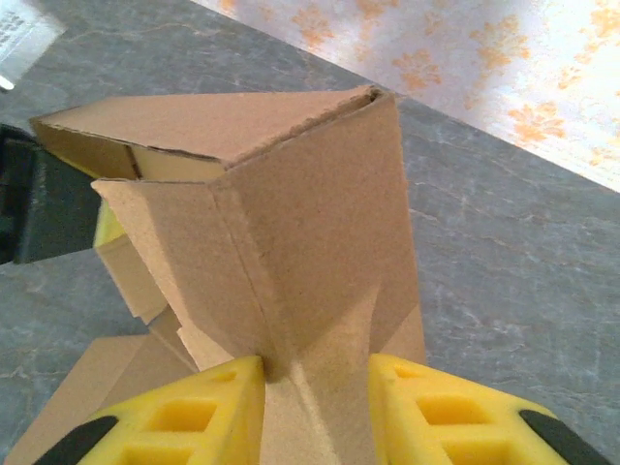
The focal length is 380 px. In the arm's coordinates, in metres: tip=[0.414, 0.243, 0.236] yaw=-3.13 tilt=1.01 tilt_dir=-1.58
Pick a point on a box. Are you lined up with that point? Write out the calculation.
Box: at (310, 213)
Spot straight below the gripper: (315, 371)
Gap right in the image: about -0.003 m
Gap up in the image: about 0.023 m
Image right, in the arm's axes = (cos(yaw), sin(yaw)) = (cos(-3.13), sin(-3.13)) = (-1.000, -0.012)
Image up, in the arm's axes = (-sin(yaw), cos(yaw)) = (0.012, -1.000)
Move = gap right * image right + gap up * image up = -0.003 * (-1.000, -0.012) + 0.023 * (0.012, -1.000) = (0.003, -0.023) m
New position = tip + move = (0.414, 0.243) + (0.003, -0.023) = (0.417, 0.220) m
Length of the move = sqrt(0.003^2 + (-0.023)^2) = 0.023 m
Lined up (within 0.02 m)? 0.023 >= 0.02, so no
